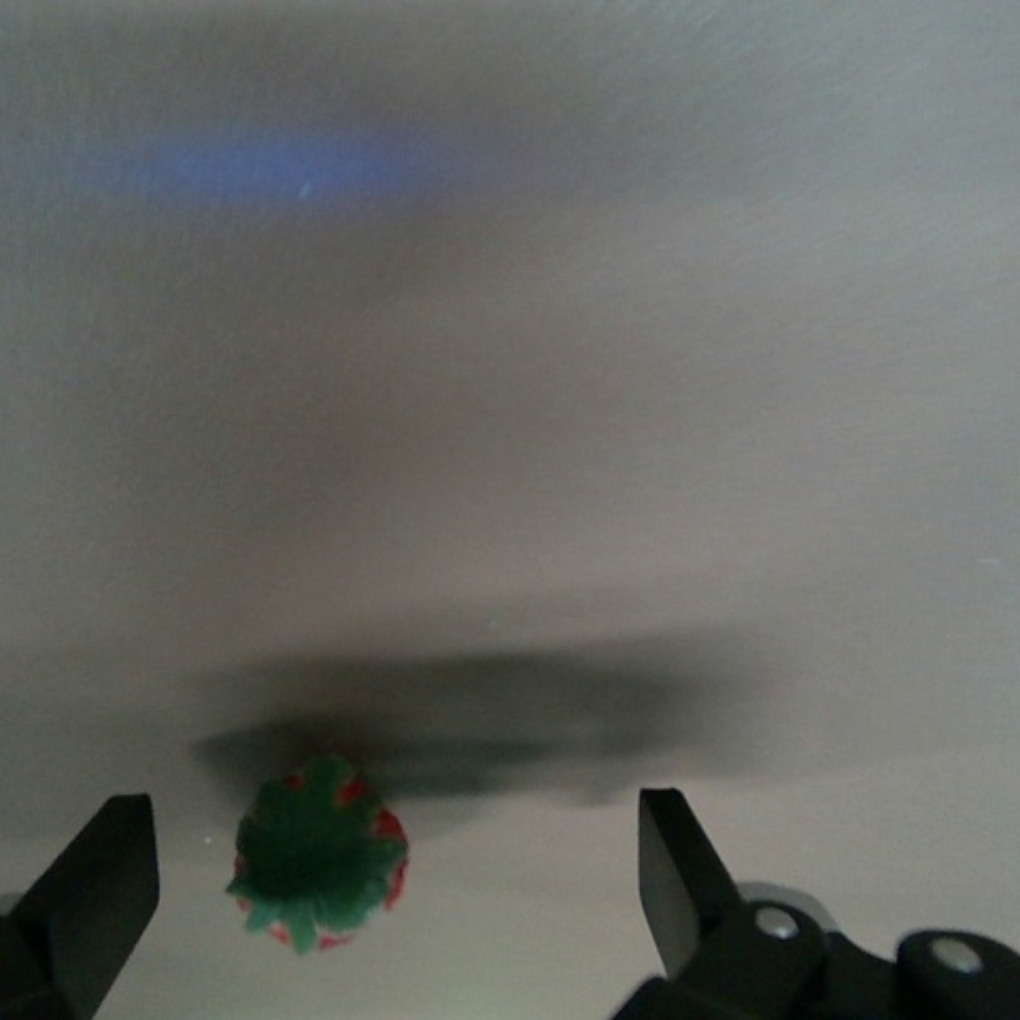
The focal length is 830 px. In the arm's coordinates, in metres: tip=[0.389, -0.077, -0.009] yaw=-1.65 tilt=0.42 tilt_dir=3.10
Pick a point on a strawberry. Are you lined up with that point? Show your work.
Strawberry: at (317, 857)
Where the gripper would land: (399, 812)
Offset right in the image ≈ -0.015 m
Offset up in the image ≈ 0.008 m, ignoring height (the point only appears below the landing spot because of the viewpoint)
Image right, in the arm's axes = (cos(yaw), sin(yaw)) = (cos(-1.65), sin(-1.65)) = (-0.079, -0.997)
Image up, in the arm's axes = (-sin(yaw), cos(yaw)) = (0.997, -0.079)
Move = offset right · image right + offset up · image up = -0.015 · (-0.079, -0.997) + 0.008 · (0.997, -0.079) = (0.009, 0.014) m
Goal = tip + move = (0.389, -0.077) + (0.009, 0.014) = (0.398, -0.063) m
Distance to move = √(0.009² + 0.014²) = 0.017 m
Lined up (within 0.02 m)? 0.017 < 0.02, so yes
